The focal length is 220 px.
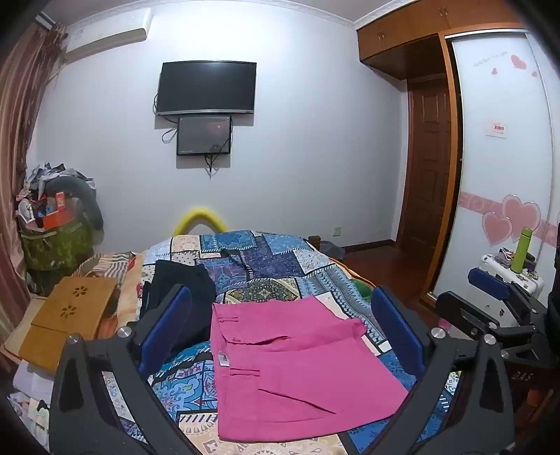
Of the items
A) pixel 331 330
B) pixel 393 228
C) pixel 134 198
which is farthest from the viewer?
pixel 393 228

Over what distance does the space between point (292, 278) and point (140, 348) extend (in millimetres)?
673

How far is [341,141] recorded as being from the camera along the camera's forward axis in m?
1.811

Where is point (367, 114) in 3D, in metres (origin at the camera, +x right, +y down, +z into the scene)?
(0.863, -1.100, 1.816)

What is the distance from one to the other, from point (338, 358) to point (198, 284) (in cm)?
44.2

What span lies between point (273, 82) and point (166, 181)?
44.93 inches

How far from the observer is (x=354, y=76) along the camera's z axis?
1645mm

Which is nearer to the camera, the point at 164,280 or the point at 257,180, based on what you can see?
the point at 164,280

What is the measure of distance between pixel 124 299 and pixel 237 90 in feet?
4.840

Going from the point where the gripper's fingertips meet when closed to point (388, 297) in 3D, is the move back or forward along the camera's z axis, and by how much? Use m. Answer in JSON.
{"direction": "back", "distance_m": 0.030}

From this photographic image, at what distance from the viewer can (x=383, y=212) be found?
2.251m

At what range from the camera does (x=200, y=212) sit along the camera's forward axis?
5.129 feet

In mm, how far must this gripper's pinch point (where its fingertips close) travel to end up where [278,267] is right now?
704

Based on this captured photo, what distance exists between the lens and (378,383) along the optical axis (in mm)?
268

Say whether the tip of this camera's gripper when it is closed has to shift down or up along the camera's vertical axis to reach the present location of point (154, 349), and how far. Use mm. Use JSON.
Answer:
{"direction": "down", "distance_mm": 18}

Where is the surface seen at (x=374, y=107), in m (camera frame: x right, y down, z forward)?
(0.965, -1.209, 1.818)

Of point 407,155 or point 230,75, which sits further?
point 407,155

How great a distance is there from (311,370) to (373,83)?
2.410 metres

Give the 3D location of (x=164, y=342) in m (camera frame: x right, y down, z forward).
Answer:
(-0.054, 0.054, 0.078)

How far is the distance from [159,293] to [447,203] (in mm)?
1556

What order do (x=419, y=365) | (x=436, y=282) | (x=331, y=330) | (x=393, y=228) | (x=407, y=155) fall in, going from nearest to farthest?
(x=419, y=365) < (x=331, y=330) < (x=436, y=282) < (x=407, y=155) < (x=393, y=228)

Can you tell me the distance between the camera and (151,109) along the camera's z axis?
1.216 m

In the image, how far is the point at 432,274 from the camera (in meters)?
1.214

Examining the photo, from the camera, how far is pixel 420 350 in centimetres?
6.3

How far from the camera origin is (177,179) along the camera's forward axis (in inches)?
57.25

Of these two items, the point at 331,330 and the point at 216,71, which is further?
the point at 216,71

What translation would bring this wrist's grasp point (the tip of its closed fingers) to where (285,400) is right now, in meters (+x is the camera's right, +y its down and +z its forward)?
(0.007, 0.203, 0.089)
